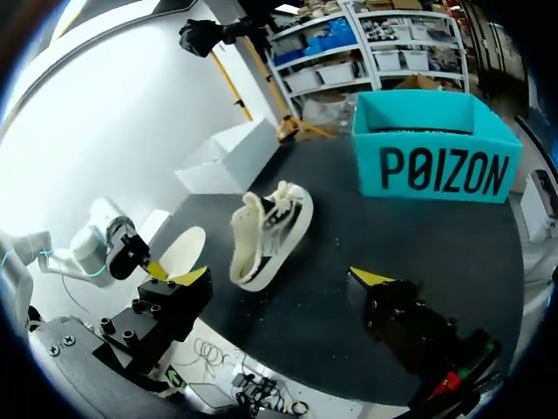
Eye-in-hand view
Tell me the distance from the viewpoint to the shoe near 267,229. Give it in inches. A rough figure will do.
I'd say 13 in.

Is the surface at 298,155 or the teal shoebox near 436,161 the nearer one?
It's the teal shoebox near 436,161.

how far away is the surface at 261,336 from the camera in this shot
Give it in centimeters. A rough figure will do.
Maybe 27 cm.

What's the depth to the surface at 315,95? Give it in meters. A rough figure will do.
That's 2.21 m.

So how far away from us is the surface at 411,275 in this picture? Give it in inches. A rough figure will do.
About 9 in.

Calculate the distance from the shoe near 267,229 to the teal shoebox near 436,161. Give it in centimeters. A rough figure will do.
Looks like 34 cm.

